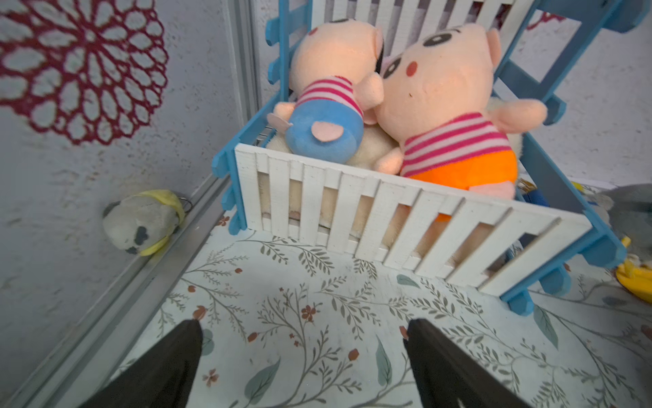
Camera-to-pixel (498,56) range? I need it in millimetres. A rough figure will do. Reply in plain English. The distance from the camera to pixel (498,56) is 197 millimeters.
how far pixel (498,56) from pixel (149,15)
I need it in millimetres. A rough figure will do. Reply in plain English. The 3D distance between pixel (498,56) and pixel (149,15) comes to 340 millimeters.
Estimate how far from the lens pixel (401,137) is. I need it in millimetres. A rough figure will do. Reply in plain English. The camera sees pixel (401,137) at a depth of 235 millimeters.
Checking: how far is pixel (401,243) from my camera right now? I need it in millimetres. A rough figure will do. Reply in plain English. The estimated depth of pixel (401,243) from the camera is 220 millimeters.
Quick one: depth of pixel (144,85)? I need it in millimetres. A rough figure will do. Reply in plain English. The camera sees pixel (144,85) at a depth of 247 millimeters.
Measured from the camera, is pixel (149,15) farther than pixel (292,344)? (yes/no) yes
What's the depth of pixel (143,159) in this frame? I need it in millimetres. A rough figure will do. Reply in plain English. The z-distance from the camera to pixel (143,159) is 257 millimeters.
